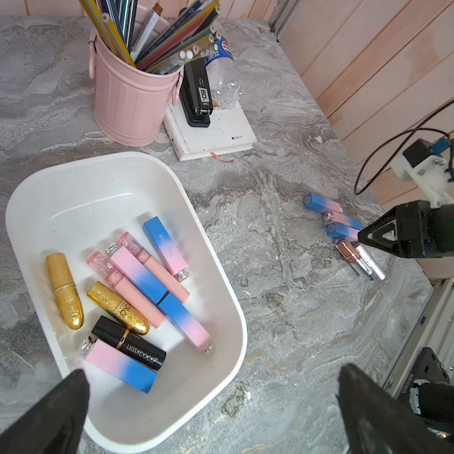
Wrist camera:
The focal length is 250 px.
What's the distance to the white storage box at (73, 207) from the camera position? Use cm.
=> 29.1 centimetres
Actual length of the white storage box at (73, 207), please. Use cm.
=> 24.4 centimetres
